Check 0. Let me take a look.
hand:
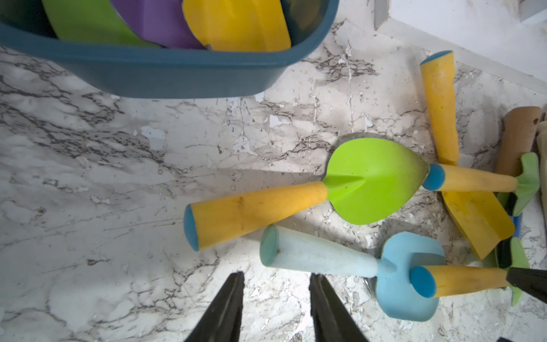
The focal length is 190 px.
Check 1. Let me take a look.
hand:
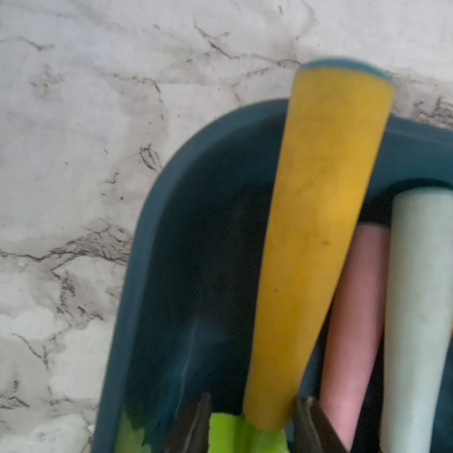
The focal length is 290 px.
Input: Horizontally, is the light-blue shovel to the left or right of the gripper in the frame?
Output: right
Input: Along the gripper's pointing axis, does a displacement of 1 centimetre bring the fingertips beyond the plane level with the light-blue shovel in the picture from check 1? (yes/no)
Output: no
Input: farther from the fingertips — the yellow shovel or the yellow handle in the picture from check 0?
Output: the yellow shovel
